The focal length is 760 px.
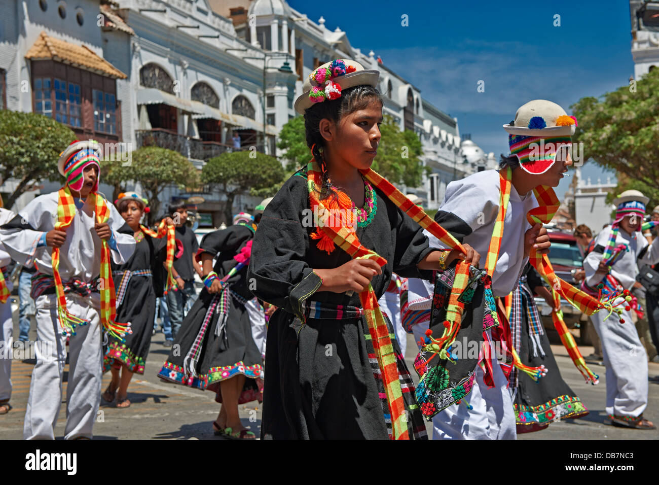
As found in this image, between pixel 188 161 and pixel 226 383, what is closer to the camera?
pixel 226 383

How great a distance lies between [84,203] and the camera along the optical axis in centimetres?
552

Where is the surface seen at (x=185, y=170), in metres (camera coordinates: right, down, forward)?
(-6.15, -3.07, 32.38)

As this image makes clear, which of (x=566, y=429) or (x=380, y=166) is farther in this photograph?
(x=380, y=166)

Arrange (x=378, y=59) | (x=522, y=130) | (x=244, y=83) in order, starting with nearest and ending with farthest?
(x=522, y=130) → (x=244, y=83) → (x=378, y=59)

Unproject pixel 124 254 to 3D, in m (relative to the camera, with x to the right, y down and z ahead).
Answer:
(-1.55, 0.09, 5.73)

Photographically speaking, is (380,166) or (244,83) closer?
(380,166)

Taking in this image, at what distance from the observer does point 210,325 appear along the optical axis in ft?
21.0

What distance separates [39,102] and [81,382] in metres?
26.6

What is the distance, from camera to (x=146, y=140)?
1404 inches

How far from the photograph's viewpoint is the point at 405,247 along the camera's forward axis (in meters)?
3.19

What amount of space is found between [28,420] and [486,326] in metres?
3.33

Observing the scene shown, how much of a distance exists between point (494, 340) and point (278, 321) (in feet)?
4.36

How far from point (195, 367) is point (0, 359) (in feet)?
6.23

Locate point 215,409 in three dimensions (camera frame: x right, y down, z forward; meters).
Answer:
(-1.09, 1.60, 7.25)

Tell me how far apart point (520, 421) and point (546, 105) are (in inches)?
84.0

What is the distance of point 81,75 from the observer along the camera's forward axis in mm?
31141

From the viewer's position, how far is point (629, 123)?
2686 cm

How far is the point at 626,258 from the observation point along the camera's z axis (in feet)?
24.9

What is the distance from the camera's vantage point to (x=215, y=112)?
135ft

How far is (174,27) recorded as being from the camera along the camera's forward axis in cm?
3750

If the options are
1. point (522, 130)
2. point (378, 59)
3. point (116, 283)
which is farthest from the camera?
point (378, 59)

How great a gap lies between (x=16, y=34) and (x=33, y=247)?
26.5m
